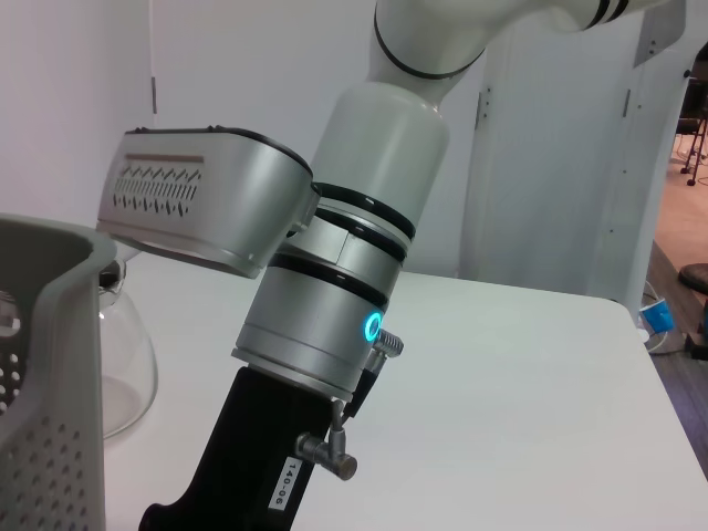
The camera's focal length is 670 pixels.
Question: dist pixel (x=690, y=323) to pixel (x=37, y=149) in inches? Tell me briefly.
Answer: About 102.8 inches, straight-line.

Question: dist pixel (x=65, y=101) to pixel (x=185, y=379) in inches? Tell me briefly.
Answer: About 11.9 inches, straight-line.

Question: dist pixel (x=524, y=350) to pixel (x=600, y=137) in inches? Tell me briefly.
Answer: About 12.8 inches, straight-line.

